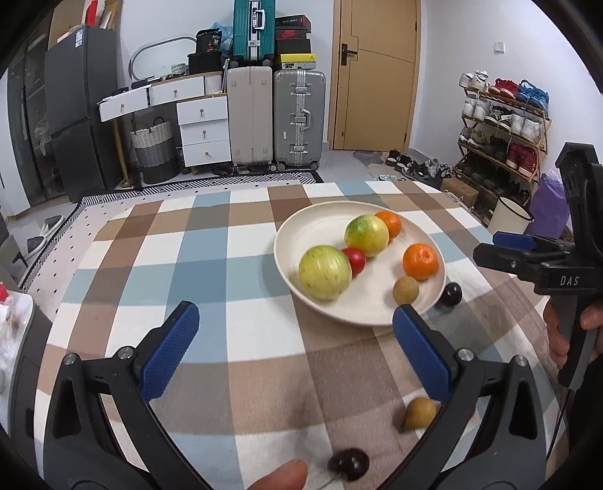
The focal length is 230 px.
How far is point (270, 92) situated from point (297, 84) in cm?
19.1

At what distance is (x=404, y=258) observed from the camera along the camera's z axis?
0.238m

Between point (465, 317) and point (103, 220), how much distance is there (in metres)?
1.715

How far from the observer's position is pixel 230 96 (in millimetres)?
1279

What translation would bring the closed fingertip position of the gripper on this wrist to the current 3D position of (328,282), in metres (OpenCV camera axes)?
(0.028, 0.004, 0.062)

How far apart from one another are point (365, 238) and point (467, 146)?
1667mm

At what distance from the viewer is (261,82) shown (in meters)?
1.264

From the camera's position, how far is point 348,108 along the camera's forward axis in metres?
1.989

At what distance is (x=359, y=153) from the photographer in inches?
84.94

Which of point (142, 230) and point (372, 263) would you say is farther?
point (142, 230)

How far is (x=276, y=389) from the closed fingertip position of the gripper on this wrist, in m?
0.088

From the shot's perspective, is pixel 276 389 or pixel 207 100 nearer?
pixel 276 389

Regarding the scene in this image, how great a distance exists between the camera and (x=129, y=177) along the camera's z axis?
1511 mm

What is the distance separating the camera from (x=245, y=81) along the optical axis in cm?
123.8

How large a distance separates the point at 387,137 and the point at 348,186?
7.479 feet

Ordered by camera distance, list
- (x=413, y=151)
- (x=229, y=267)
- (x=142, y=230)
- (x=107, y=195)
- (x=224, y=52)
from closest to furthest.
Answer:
(x=229, y=267) < (x=142, y=230) < (x=224, y=52) < (x=107, y=195) < (x=413, y=151)

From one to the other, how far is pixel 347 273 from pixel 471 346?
0.527ft

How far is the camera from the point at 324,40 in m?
1.523

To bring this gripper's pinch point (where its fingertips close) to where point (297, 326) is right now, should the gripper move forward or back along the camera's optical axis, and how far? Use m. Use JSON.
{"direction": "forward", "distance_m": 0.071}

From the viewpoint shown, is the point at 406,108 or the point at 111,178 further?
the point at 406,108

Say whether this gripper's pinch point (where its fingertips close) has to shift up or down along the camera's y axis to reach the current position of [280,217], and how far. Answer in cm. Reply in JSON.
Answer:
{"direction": "up", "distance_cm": 6.3}

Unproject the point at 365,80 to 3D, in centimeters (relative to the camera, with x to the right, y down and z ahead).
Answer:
(67.9, -153.1, 182.9)

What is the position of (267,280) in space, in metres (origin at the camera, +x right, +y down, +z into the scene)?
(-0.030, 0.047, 0.244)

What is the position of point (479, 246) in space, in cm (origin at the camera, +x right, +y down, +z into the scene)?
(14.7, 0.8, 14.3)

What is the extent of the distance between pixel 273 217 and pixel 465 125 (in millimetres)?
1848

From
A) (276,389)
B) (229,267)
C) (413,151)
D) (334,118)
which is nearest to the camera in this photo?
(276,389)

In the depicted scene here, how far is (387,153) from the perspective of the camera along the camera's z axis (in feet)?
7.396
